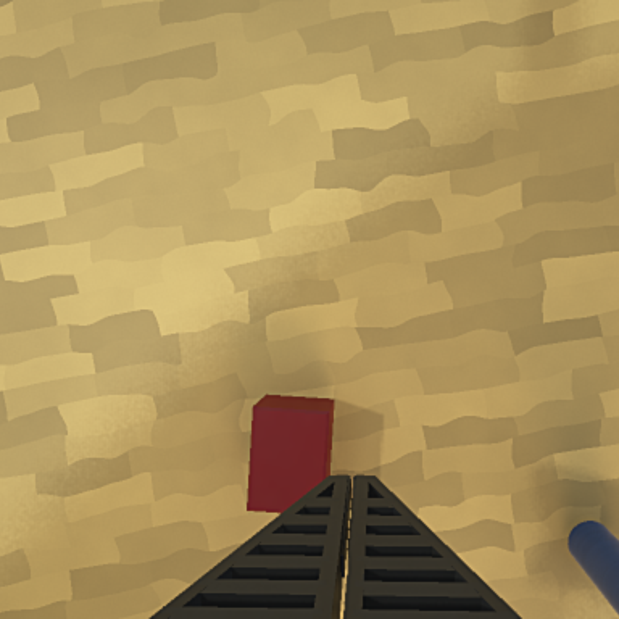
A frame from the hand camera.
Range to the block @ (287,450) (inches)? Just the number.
8.1

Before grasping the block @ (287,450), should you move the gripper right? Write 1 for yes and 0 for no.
0

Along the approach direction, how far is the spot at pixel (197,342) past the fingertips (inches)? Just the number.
3.9

